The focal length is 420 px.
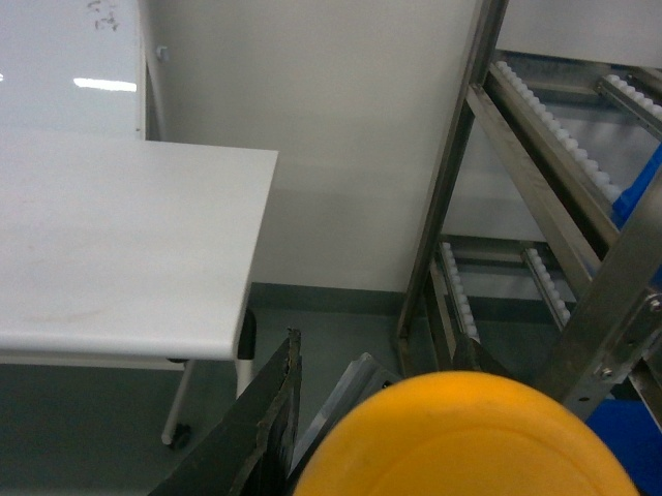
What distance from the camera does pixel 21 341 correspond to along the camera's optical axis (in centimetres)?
38.7

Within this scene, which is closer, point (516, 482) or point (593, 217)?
point (516, 482)

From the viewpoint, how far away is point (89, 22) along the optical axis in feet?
2.396

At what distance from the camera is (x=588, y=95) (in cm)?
110.3

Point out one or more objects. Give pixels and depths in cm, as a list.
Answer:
- glossy yellow button (472, 439): 7.6 cm

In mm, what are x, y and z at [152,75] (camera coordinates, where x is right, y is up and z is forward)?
(-350, 338, 765)

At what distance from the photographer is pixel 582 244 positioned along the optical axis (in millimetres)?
525

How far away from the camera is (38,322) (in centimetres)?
40.1

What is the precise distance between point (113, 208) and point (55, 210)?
2.78 inches

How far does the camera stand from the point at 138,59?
75.1 cm

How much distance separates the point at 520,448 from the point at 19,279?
531mm

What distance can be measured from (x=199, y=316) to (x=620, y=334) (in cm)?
43.9

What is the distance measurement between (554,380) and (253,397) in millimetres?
538

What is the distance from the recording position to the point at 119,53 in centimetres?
74.7

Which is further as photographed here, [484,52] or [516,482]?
[484,52]

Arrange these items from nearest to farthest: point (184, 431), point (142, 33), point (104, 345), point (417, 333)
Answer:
point (104, 345), point (142, 33), point (184, 431), point (417, 333)

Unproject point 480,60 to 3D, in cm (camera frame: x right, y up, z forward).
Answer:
(29.5, 42.1, 88.0)

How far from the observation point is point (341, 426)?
6.3 centimetres
